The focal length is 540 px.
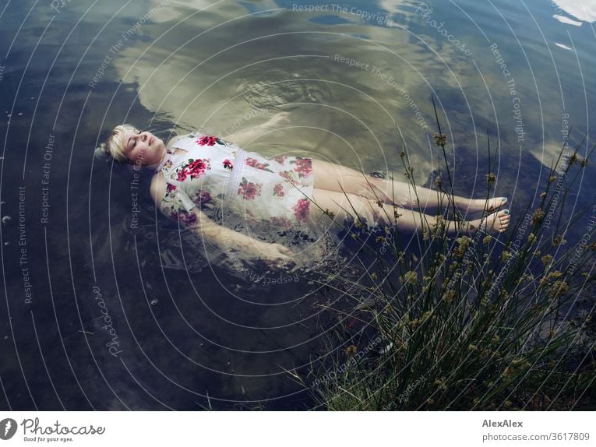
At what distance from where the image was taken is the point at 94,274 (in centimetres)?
270

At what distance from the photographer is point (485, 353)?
81.2 inches

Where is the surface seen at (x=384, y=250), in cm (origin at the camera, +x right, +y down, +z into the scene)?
(47, 15, 294)

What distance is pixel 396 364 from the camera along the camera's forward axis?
2.25m

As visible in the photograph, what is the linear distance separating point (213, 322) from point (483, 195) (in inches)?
73.2

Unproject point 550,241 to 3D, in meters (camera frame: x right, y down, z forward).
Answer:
(1.43, 0.10, 3.09)

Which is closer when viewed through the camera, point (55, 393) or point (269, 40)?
point (55, 393)

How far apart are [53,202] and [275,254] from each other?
1209 millimetres

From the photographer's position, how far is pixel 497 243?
3034 millimetres

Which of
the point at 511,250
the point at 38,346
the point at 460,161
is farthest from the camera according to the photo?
the point at 460,161

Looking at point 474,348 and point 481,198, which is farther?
point 481,198

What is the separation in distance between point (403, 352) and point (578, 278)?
1.31m

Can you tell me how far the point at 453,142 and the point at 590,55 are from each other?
1982mm

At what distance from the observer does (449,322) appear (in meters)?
2.18

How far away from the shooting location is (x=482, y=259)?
266 centimetres

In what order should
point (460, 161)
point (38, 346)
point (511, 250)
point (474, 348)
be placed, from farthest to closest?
1. point (460, 161)
2. point (511, 250)
3. point (38, 346)
4. point (474, 348)

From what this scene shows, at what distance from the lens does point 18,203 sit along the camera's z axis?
111 inches

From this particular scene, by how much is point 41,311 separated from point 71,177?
2.67 ft

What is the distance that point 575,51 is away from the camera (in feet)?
15.4

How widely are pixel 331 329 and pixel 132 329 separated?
952mm

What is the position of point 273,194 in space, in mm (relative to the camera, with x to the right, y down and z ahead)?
(-145, -170, 3165)

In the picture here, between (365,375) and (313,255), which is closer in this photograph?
(365,375)

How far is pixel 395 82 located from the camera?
4020 millimetres
